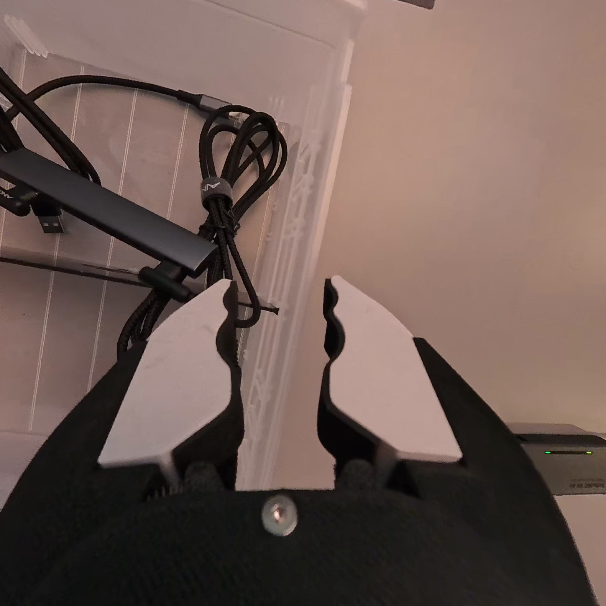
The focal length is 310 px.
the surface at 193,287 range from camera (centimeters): 19.3
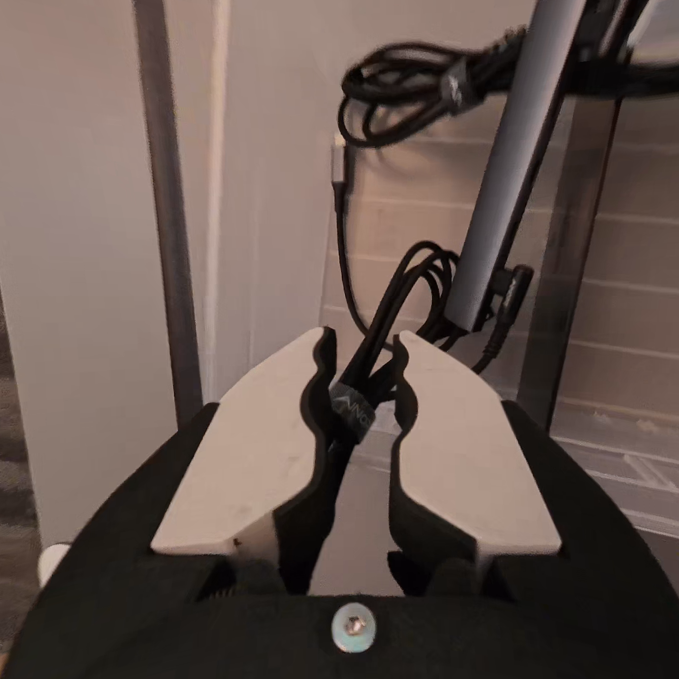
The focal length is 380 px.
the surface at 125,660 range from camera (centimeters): 4.7
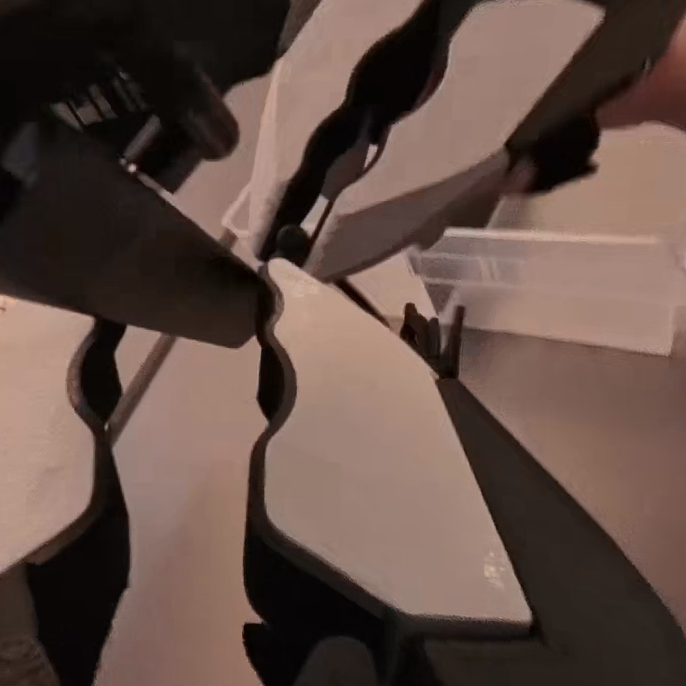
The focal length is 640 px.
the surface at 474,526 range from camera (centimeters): 7.9
